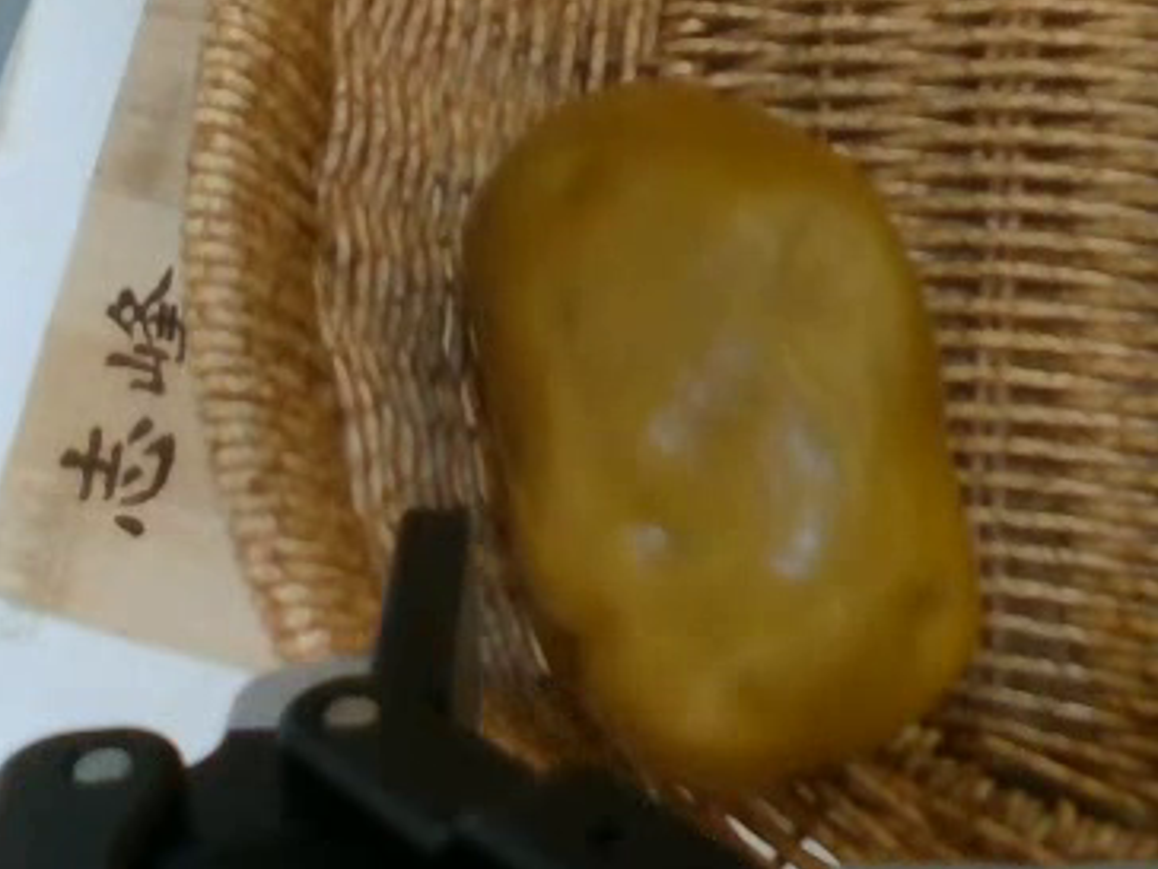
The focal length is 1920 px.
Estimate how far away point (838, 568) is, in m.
0.226
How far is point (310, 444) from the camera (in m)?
0.238
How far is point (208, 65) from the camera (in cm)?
24.0
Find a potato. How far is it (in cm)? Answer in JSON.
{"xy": [730, 424], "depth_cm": 23.1}
